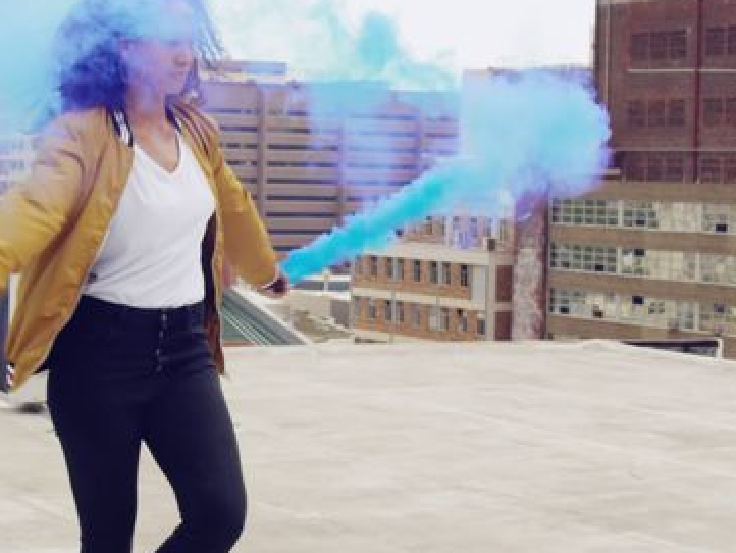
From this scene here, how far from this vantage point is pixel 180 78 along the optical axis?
4.66 metres

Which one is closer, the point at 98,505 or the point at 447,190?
the point at 98,505

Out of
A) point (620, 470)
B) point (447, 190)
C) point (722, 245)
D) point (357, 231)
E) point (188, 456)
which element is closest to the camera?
point (188, 456)

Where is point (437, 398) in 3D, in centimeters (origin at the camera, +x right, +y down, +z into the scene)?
(45, 81, 1224)

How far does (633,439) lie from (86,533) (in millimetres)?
6546

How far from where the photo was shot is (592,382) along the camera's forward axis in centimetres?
1353

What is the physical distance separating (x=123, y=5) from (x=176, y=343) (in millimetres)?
872

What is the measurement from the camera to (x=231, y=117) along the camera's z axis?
14.2 m

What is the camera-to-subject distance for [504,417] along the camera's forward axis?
37.6 feet

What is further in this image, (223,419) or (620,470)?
(620,470)

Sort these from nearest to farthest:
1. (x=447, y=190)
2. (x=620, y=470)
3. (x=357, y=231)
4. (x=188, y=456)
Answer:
(x=188, y=456), (x=620, y=470), (x=357, y=231), (x=447, y=190)

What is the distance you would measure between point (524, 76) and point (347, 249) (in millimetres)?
7077

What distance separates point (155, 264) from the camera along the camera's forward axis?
4.46m

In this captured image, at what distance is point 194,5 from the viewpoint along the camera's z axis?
4.70m

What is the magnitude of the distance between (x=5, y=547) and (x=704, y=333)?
69296 millimetres

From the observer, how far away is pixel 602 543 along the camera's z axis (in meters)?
7.63

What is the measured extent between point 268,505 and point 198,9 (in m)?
3.96

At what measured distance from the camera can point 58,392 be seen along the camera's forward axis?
447 centimetres

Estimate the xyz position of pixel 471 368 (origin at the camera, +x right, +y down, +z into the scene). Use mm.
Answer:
(793, 705, 14201)

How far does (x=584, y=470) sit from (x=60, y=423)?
541 centimetres

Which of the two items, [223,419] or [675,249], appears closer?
[223,419]

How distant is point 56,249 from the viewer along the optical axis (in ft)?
14.2

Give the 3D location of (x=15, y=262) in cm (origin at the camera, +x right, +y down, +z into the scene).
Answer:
(-80, -3, 411)
